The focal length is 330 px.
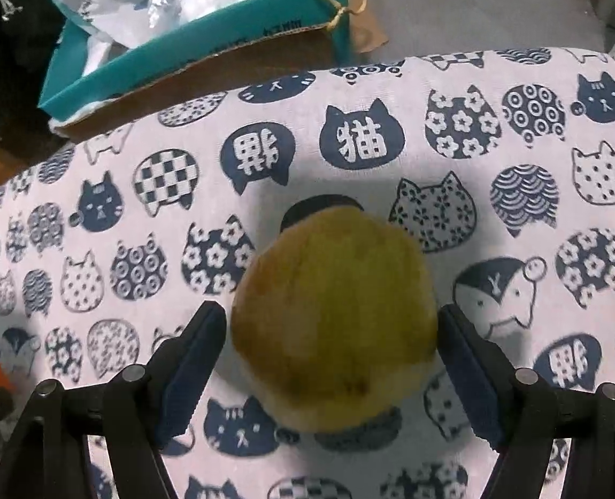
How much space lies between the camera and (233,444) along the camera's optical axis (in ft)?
0.462

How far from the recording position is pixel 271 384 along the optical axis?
9.4 centimetres

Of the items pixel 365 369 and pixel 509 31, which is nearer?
pixel 365 369

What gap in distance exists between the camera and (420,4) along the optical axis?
66.4cm

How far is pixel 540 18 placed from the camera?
596 millimetres

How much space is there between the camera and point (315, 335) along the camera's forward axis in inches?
3.36

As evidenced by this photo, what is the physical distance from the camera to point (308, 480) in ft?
0.428

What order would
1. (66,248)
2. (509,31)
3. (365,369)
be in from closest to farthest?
(365,369), (66,248), (509,31)

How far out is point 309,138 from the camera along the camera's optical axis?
0.147m

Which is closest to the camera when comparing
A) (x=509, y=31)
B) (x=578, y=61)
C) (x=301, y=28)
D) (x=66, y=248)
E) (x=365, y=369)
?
(x=365, y=369)

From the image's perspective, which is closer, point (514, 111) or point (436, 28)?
point (514, 111)

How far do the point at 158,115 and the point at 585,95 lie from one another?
249mm

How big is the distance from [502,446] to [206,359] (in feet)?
0.292

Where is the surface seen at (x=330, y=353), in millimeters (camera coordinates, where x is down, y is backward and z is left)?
(28, -85, -6)

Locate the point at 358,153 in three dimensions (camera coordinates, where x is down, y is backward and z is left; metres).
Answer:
(-0.044, -0.145, -0.023)

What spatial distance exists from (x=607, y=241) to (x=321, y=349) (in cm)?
15.0

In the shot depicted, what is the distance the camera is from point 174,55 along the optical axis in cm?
25.3

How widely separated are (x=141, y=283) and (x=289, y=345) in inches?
4.45

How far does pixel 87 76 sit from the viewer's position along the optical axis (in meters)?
0.239

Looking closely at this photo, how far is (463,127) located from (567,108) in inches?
2.77

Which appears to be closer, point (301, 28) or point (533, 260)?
point (533, 260)

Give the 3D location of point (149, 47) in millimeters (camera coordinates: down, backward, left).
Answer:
(-180, -235, 149)

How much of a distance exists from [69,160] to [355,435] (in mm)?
230
